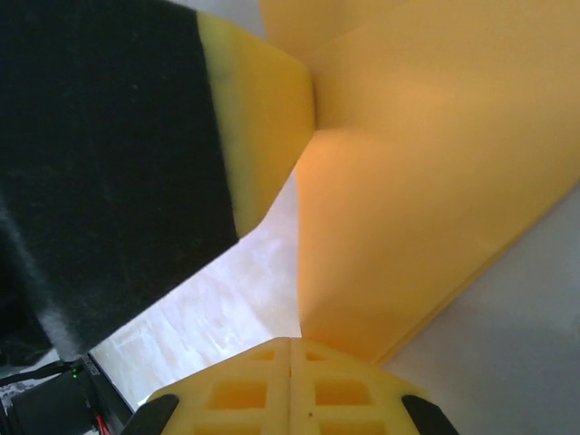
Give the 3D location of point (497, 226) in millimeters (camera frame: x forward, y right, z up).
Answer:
(63, 37, -1)

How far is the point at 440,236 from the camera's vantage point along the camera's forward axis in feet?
0.23

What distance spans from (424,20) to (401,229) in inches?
1.58

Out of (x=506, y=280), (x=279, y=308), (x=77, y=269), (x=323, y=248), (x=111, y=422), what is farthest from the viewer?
(x=111, y=422)

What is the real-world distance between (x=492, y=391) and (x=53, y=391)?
40.0 centimetres

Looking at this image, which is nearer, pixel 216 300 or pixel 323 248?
pixel 323 248

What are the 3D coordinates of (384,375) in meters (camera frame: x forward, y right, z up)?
(0.070, 0.019, -0.030)

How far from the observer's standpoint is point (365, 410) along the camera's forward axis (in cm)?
5.9

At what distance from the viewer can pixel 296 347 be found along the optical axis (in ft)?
0.27

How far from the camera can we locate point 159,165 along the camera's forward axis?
44 mm

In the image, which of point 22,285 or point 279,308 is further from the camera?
point 279,308

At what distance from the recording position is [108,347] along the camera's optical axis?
313 millimetres

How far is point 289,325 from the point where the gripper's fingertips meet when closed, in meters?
0.02

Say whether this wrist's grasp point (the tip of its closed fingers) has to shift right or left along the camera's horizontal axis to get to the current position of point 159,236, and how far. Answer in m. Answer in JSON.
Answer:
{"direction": "left", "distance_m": 0.018}

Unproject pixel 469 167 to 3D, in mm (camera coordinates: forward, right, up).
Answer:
(64, 32, 10)

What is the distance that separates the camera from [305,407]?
0.196ft

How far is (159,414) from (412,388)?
0.04 meters

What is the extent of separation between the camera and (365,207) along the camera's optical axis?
0.268 ft

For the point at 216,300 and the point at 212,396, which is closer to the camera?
the point at 212,396

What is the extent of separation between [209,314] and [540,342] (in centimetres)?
12.0

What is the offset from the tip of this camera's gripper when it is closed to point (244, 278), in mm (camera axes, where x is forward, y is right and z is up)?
(33, -17, 15)

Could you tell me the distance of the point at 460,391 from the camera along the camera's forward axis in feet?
0.25

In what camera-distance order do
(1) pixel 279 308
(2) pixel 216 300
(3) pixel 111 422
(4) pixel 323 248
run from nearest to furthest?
(4) pixel 323 248, (1) pixel 279 308, (2) pixel 216 300, (3) pixel 111 422

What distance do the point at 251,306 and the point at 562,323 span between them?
0.09m

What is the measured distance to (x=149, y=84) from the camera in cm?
4.1

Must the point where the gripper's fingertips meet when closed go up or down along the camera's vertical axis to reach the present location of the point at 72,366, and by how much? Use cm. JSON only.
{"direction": "down", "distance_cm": 11.3}
